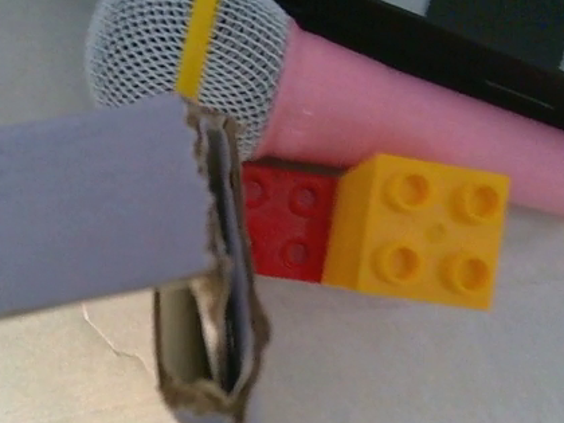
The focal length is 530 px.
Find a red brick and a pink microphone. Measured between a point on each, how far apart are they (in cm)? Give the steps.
Red brick: pixel (285, 222), depth ≈ 15.3 cm
Pink microphone: pixel (386, 94), depth ≈ 13.8 cm
Gap in the image plane ≈ 4.1 cm
Depth gap = 15.3 − 13.8 = 1.5 cm
Total distance = √(gap in the image plane² + depth gap²) = √(4.1² + 1.5²) = 4.4 cm
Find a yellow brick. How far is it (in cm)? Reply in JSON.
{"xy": [426, 228], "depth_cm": 11.7}
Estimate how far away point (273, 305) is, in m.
0.174
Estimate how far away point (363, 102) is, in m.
0.137
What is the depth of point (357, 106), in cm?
13.7
